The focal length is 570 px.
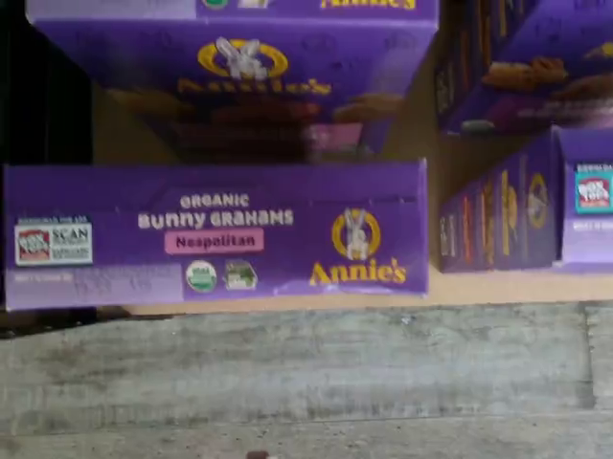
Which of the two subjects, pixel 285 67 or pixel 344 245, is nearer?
pixel 344 245

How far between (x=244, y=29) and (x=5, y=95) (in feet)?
0.675

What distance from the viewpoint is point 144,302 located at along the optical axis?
0.185 metres

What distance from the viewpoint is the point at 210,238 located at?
7.23 inches

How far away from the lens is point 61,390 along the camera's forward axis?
0.457 metres

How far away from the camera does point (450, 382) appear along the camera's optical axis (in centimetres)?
44.6

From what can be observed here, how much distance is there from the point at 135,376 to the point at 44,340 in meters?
0.078

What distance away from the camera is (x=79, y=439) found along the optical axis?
1.484 ft

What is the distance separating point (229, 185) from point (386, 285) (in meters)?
0.060

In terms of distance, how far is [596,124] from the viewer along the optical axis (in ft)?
1.176

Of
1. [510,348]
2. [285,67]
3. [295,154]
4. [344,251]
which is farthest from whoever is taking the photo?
[510,348]

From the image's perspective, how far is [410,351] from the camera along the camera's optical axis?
17.69 inches

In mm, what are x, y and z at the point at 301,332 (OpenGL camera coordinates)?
(-11, -73, -454)

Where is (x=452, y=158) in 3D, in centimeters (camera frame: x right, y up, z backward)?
(9.3, 5.5, -38.9)

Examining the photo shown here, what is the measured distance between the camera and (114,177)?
18.6 cm

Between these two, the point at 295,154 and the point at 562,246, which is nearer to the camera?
the point at 562,246

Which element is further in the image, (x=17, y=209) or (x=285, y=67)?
(x=285, y=67)

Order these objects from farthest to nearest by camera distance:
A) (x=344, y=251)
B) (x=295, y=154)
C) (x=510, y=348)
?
(x=510, y=348), (x=295, y=154), (x=344, y=251)

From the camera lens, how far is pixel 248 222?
18.4 cm

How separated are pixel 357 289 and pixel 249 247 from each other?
37 millimetres

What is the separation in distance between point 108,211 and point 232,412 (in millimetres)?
301

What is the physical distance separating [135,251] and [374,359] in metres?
0.299

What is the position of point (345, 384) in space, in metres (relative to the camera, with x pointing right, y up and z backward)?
(0.024, -0.113, -0.449)
